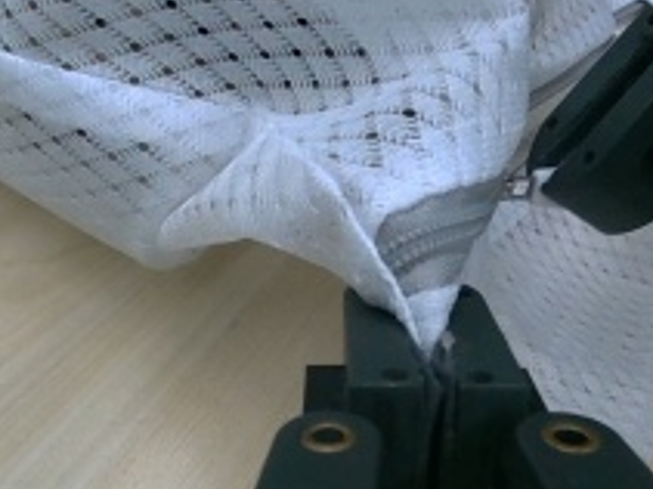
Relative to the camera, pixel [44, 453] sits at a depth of 6.6 inches.
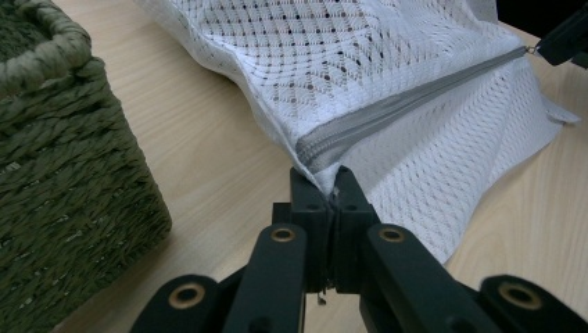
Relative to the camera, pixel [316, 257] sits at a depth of 3.2 inches.
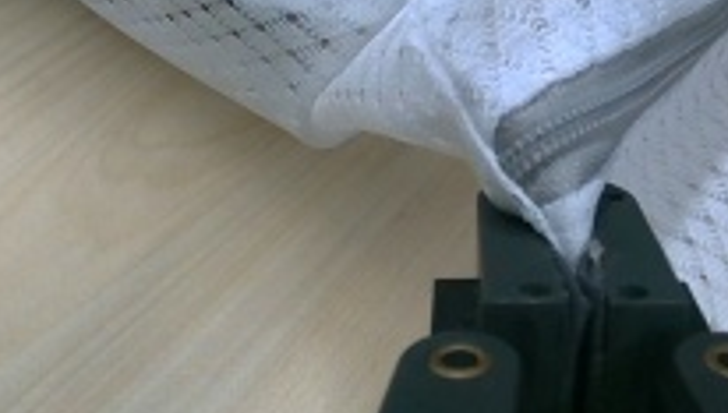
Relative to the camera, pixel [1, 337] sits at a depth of 7.4 inches.
